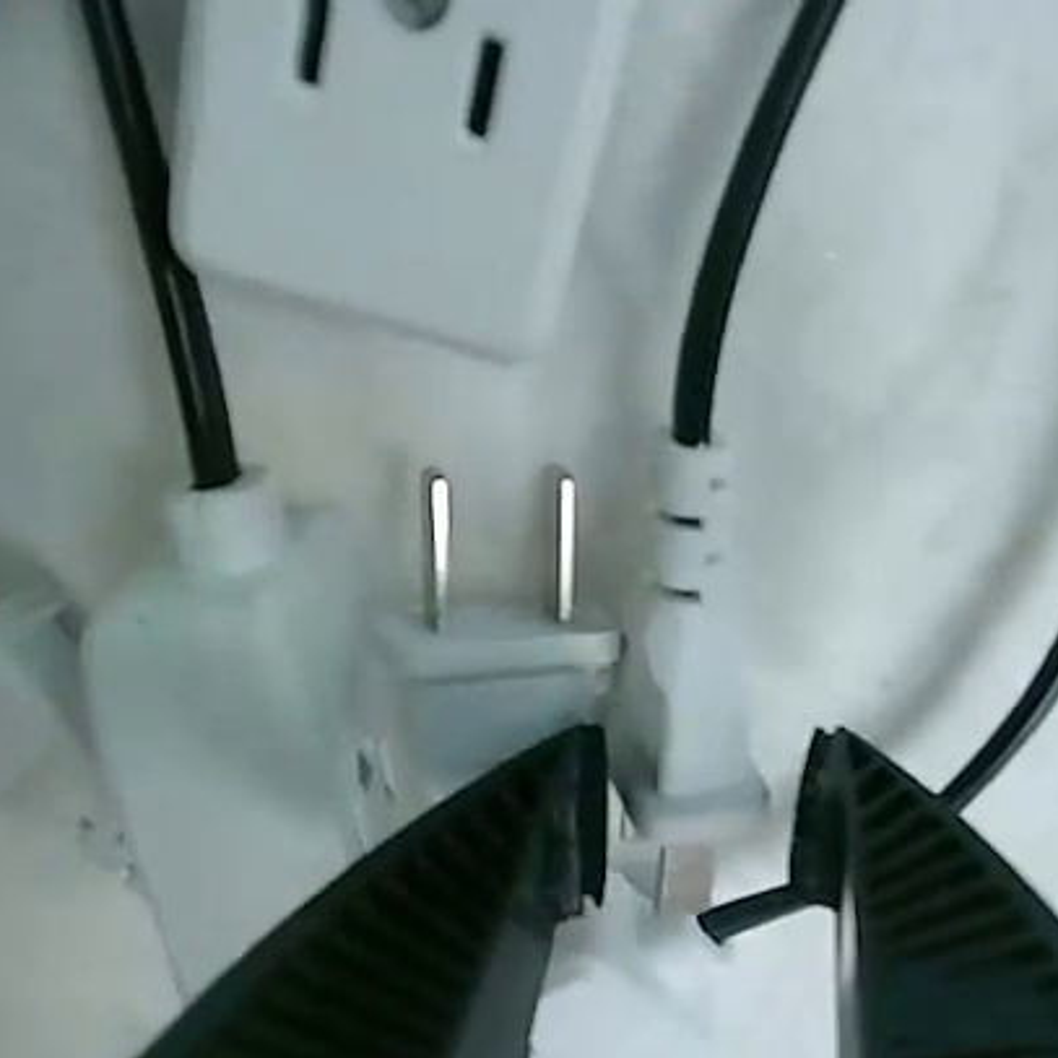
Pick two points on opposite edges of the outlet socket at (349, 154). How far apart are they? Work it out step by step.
Actual size ≈ 3.0 cm
Edge pixels: (175, 134), (588, 183)
Size in the image = √((588 - 175)² + (183 - 134)²) = 416 px
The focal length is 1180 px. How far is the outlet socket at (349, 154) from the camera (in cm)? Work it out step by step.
Depth = focal length · actual size / size in the image = 1180 · 3.0 / 416 = 8.5 cm
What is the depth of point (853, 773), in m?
0.119
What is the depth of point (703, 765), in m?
0.125
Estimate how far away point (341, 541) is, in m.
0.123
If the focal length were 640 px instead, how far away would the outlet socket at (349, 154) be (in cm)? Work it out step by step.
Depth = focal length · actual size / size in the image = 640 · 3.0 / 416 = 4.6 cm
